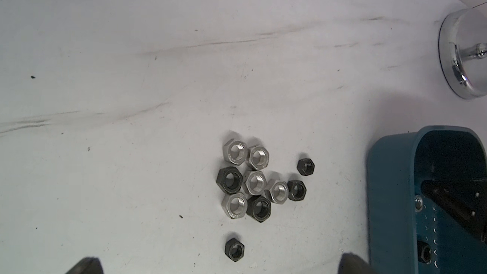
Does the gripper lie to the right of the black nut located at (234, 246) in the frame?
No.
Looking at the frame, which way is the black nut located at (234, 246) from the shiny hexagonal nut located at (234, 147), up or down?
Down.
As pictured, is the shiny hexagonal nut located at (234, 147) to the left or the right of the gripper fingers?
Right.
